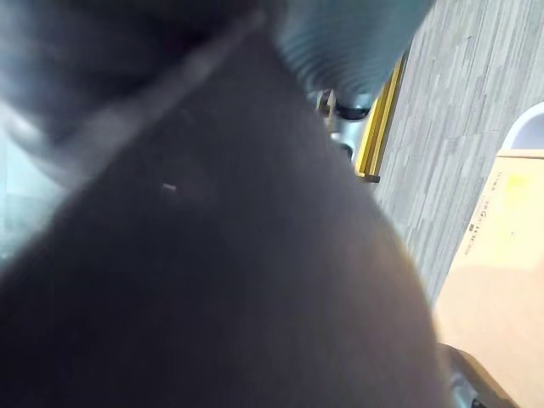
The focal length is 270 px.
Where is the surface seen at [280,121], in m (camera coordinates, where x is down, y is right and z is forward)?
(-0.024, 0.005, 0.069)

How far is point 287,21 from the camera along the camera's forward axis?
0.065m

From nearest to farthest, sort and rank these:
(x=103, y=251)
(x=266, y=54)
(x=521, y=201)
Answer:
(x=103, y=251), (x=266, y=54), (x=521, y=201)

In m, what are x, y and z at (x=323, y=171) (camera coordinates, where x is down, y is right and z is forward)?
(-0.013, 0.019, 0.080)

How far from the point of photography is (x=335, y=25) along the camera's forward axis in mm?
67

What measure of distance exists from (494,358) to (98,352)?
1.242ft

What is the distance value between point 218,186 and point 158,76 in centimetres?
2.8

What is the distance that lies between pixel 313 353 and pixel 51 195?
0.070m

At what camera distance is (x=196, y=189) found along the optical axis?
2.37 inches

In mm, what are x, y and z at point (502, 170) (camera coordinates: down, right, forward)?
(-60, 317, 348)

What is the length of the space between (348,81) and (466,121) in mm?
1363

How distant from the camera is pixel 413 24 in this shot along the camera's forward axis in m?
0.071

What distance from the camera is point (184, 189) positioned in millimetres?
55

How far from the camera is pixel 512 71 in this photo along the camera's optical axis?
0.913 m

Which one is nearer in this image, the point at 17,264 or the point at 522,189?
the point at 17,264

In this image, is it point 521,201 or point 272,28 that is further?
point 521,201

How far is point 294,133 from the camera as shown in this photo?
7.2 centimetres

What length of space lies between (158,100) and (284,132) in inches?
1.23

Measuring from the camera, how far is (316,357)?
62 millimetres

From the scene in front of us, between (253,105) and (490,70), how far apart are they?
1406mm

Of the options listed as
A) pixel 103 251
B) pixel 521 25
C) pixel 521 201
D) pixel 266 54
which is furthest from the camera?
pixel 521 25

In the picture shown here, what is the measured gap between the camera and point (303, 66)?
0.075 m
